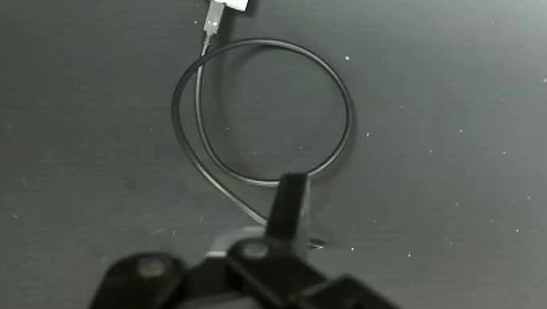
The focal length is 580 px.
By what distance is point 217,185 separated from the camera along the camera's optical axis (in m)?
0.487

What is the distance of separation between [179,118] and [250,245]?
375mm

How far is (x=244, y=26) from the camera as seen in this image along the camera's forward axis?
17.60 inches

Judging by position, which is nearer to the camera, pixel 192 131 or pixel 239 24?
pixel 239 24

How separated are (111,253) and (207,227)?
0.093m

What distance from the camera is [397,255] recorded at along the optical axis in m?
0.457

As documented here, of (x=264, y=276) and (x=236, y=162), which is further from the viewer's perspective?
(x=236, y=162)

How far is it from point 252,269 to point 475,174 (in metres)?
0.350

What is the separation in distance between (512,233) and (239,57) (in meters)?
0.250

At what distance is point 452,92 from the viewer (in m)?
0.414

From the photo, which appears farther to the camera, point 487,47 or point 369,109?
point 369,109

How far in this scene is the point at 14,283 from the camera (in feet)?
1.856

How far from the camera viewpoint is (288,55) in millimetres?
443

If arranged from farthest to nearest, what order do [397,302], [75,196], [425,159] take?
[75,196]
[397,302]
[425,159]

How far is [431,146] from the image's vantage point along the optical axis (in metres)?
0.429

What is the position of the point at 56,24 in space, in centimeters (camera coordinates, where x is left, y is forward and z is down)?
(17.1, 49.2, -10.4)

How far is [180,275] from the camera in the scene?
0.111 m

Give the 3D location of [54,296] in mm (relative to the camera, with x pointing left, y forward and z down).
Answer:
(192, 557, 126)

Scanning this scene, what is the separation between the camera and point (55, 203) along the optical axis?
0.533m

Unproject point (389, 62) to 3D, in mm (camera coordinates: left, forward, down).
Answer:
(-86, 422, -69)

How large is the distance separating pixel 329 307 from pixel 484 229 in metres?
0.375

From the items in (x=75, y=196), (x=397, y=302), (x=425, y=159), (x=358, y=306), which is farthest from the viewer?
(x=75, y=196)

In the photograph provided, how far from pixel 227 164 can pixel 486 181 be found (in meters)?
0.206
